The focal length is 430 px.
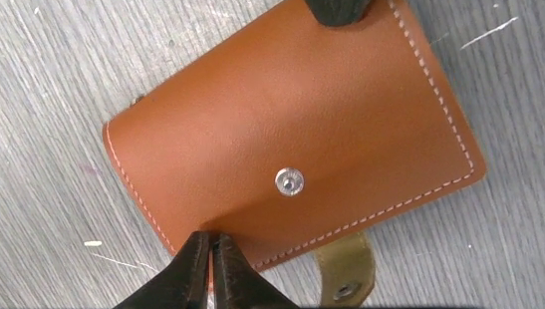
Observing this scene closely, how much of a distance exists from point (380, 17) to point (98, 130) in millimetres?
112

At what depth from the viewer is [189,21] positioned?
154mm

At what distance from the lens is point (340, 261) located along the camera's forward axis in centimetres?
15.6

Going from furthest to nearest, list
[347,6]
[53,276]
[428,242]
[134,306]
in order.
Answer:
[53,276] > [428,242] > [347,6] > [134,306]

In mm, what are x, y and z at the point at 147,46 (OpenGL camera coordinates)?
(-46, 40, -157)

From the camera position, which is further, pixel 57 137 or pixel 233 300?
pixel 57 137

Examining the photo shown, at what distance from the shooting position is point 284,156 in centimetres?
13.4

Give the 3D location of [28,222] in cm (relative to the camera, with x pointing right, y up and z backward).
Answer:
(-11.2, -3.1, -18.4)

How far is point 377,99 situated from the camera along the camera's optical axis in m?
0.13

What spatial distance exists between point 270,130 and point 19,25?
0.11m

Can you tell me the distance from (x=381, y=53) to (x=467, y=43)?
4.1 centimetres

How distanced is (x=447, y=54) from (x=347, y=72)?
0.04 metres

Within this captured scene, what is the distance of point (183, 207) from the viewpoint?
0.466 feet

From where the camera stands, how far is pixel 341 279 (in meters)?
0.16

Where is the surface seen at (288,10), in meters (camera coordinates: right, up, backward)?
(0.004, 0.042, -0.131)

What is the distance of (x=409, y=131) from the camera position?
0.422ft

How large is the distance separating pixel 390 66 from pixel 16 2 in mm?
136

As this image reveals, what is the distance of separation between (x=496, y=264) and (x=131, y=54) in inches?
6.21

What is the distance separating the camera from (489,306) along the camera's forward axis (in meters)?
0.17

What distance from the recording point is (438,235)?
0.17 m

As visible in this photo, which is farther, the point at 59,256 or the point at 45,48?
the point at 59,256

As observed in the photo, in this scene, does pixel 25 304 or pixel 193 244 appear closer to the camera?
pixel 193 244

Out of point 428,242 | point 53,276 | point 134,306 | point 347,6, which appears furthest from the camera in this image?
point 53,276
